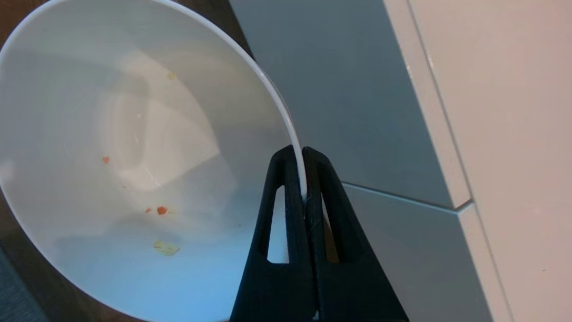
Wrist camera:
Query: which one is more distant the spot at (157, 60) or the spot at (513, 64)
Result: The spot at (513, 64)
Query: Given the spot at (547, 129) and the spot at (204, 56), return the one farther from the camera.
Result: The spot at (547, 129)
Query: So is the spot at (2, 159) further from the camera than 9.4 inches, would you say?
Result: No
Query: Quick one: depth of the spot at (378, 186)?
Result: 14.8 inches
